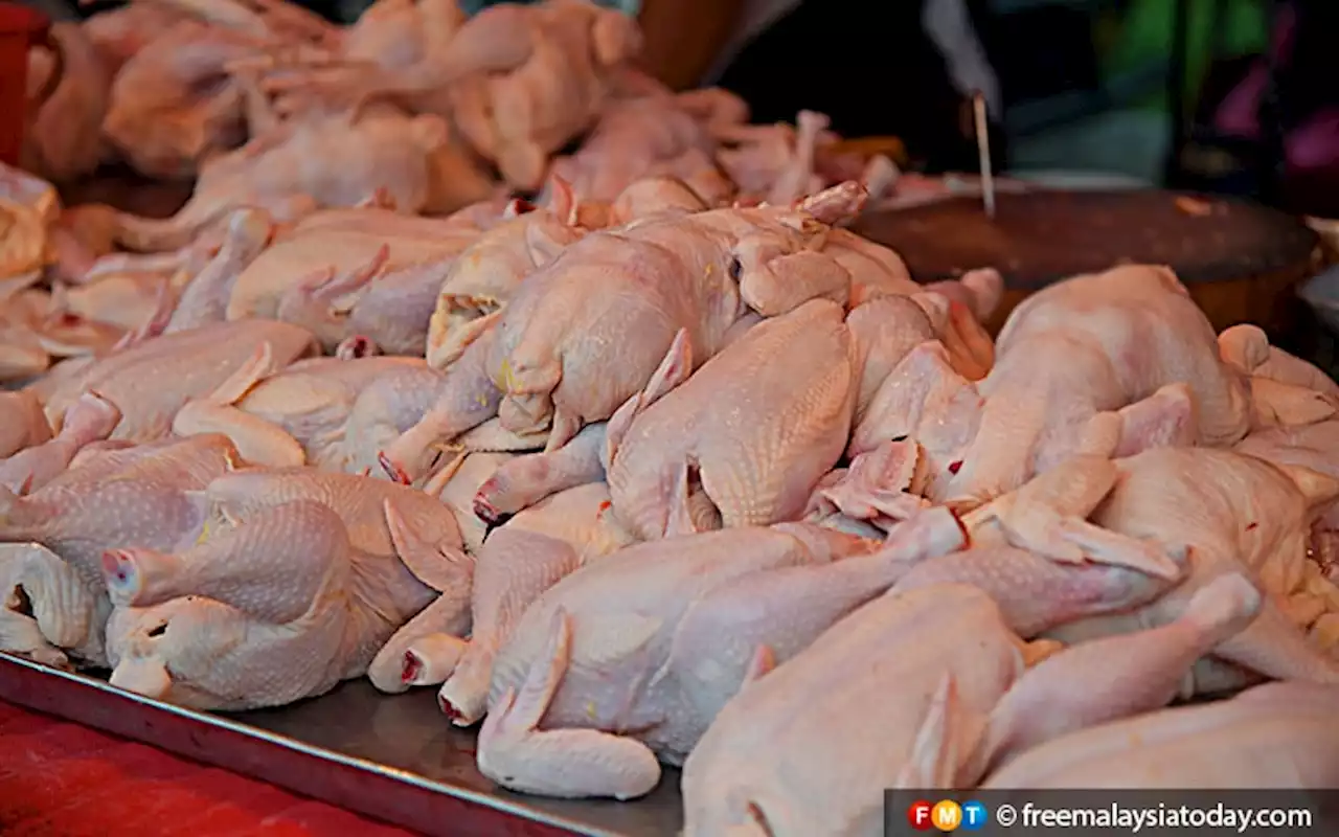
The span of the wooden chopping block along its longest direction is 48 centimetres.
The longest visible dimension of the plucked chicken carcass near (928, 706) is 32 centimetres.
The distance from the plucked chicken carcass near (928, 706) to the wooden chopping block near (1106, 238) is 127 centimetres.
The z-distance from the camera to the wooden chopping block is 236 centimetres.
